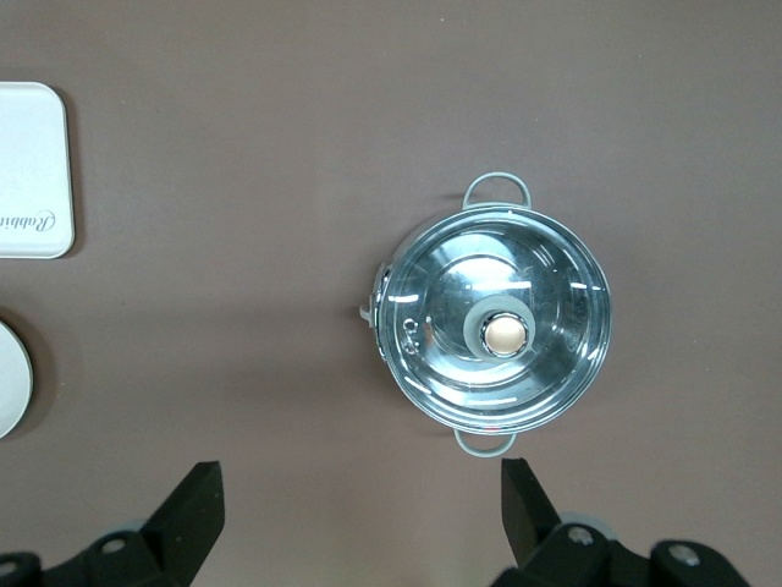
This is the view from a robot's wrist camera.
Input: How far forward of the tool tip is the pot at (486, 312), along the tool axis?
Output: about 0.296m
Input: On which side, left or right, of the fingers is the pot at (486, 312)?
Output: right
